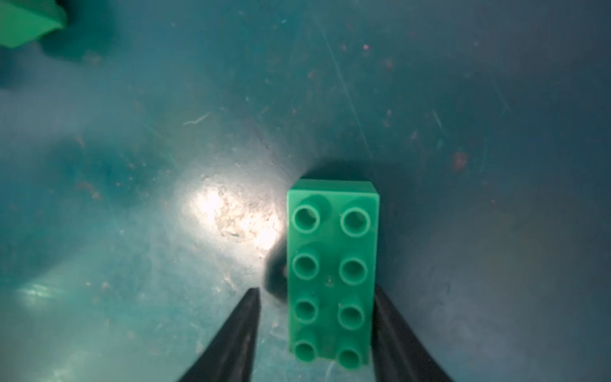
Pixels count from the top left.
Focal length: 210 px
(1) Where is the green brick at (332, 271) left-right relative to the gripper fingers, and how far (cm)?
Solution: Right: 1.0 cm.
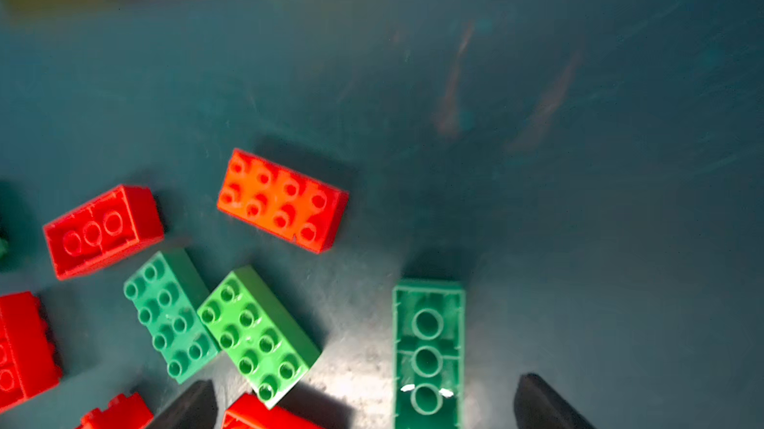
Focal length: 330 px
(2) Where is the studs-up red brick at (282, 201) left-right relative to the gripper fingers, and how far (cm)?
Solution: Left: 3.4 cm.
